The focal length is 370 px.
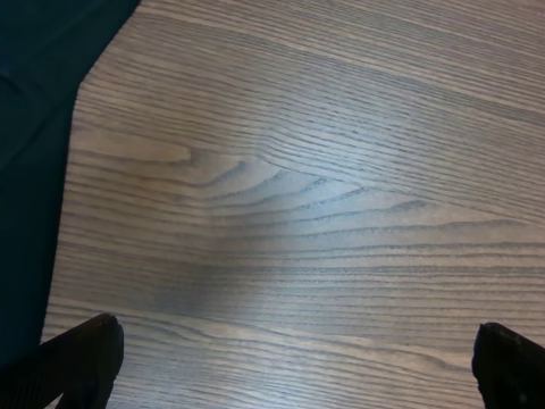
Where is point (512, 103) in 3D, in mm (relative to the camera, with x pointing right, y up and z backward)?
(199, 83, -290)

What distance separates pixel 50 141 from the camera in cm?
26.0

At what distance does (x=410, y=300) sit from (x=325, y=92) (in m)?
0.18

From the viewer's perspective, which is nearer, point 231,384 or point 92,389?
point 92,389

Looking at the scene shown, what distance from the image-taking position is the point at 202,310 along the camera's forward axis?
0.919ft

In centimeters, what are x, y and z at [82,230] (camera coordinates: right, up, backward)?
(-13.3, -1.8, -26.9)

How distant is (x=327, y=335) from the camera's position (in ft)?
0.95

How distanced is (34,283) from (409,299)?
278mm

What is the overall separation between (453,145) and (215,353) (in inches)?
9.79

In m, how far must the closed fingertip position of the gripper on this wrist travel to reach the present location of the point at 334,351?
0.22

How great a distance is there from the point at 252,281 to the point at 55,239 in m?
0.14

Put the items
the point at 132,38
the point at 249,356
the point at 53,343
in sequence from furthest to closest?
the point at 249,356 > the point at 132,38 > the point at 53,343

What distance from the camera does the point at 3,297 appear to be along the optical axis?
263 mm

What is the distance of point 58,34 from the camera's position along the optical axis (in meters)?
0.25

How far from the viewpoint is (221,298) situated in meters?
0.28

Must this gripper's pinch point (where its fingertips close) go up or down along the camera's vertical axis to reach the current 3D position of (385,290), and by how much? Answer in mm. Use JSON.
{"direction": "down", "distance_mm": 35}

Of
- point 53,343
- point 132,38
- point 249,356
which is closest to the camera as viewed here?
point 53,343

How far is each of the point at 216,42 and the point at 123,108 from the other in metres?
0.08

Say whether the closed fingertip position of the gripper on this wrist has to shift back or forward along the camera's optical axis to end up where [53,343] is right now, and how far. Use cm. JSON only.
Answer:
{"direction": "back", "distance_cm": 1.7}

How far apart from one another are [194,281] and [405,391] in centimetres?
19.7

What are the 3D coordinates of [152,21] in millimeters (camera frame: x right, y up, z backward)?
(-83, 128, -264)

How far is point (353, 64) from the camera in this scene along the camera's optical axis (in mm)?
277

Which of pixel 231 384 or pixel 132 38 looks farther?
pixel 231 384

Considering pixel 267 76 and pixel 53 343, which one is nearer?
pixel 53 343

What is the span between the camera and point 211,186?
0.28m

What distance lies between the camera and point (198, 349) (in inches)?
11.10

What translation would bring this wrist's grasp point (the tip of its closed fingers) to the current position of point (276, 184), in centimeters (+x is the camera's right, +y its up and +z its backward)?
(-0.3, 4.9, -18.3)
